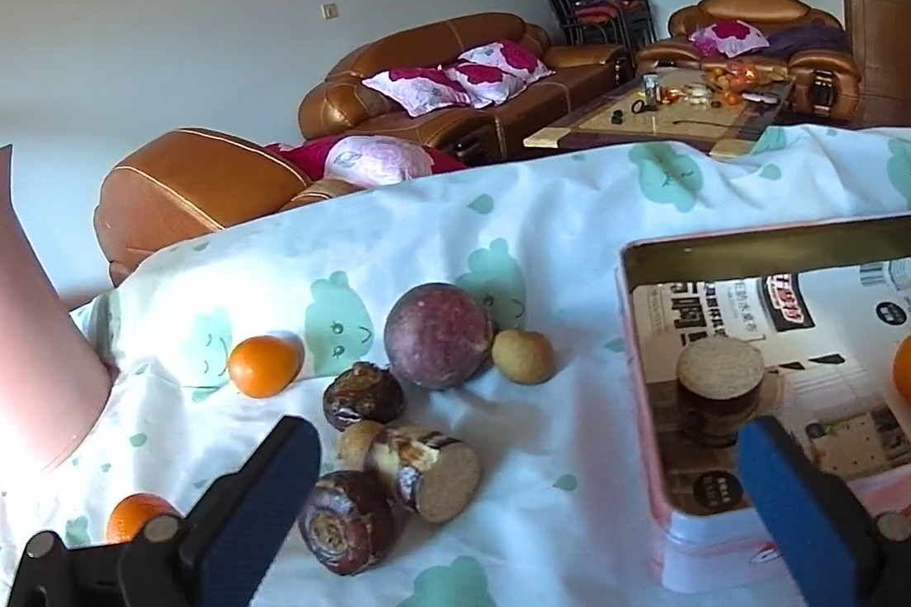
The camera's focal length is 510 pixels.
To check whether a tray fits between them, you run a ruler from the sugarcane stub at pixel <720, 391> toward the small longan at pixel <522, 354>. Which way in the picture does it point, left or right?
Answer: Left.
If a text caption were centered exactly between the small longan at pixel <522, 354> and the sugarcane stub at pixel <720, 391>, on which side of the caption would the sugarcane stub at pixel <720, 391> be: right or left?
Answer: Right.
